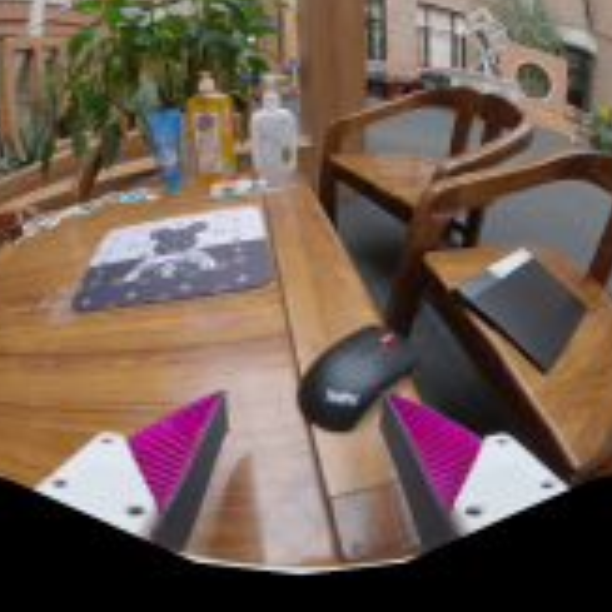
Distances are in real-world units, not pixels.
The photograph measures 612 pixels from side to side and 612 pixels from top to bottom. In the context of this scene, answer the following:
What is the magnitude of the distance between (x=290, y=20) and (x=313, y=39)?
489.7 cm

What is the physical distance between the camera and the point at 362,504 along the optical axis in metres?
0.176

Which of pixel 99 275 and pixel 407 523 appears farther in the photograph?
pixel 99 275

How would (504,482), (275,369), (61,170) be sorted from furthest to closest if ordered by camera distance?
(61,170) → (275,369) → (504,482)

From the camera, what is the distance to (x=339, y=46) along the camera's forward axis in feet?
4.075

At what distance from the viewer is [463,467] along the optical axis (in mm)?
90

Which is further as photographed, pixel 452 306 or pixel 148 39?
pixel 148 39

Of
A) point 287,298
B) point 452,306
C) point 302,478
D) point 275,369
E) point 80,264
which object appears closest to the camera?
point 302,478

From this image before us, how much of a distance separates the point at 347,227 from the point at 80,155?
4.277 ft

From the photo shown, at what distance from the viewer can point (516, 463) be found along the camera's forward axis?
83 millimetres

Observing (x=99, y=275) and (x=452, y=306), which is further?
(x=452, y=306)

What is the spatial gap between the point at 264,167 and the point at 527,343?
57.1cm

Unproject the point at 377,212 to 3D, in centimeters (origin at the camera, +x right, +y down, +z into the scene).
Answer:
(40.7, -52.6, 177.9)

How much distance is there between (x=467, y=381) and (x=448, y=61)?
760.6 cm

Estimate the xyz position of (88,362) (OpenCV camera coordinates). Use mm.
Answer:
(-209, 59, 263)

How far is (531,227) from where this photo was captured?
168.4cm

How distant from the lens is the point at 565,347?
448mm

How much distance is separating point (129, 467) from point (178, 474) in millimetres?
17

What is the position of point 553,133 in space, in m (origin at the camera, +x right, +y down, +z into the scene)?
(5.323, -3.482, 4.650)

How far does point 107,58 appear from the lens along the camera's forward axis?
0.611 metres

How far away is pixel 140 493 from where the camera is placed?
0.074m

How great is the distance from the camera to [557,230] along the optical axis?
5.501 ft

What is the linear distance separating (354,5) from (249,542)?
1878 millimetres
